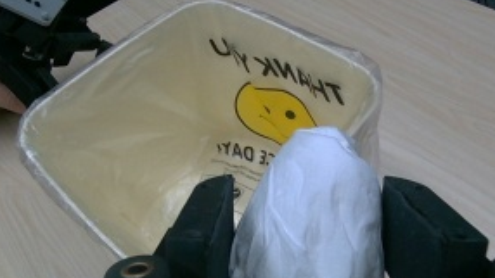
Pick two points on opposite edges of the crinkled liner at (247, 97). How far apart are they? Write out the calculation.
Real span: about 18.2 cm
Opposite edges: (36, 178), (363, 53)
Span in pixels = sqrt((363 - 36)^2 + (178 - 53)^2) = 350 px
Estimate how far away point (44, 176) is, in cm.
18.7
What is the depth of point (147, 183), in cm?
31.0
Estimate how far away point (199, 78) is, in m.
0.30
